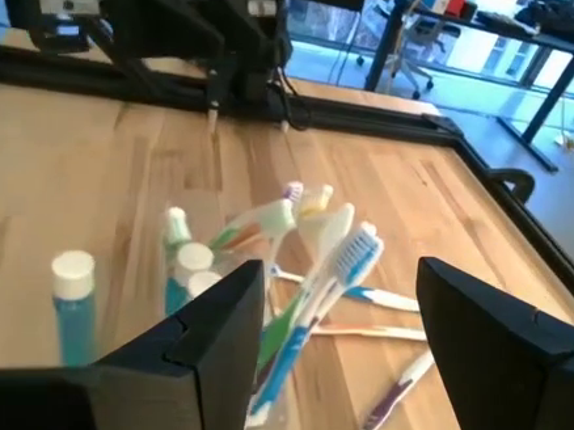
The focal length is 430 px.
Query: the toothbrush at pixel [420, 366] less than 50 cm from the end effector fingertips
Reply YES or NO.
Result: YES
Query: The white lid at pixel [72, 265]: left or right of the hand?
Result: left
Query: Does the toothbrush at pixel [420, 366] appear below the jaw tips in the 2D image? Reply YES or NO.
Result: YES
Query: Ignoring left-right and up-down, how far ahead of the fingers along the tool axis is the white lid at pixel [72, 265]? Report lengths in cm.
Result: 12.0 cm
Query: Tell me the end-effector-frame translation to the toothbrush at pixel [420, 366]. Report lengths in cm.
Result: right: 8.4 cm, then down: 20.2 cm, then forward: 19.1 cm
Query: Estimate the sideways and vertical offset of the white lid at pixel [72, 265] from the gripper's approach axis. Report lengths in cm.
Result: left: 14.7 cm, then down: 6.6 cm
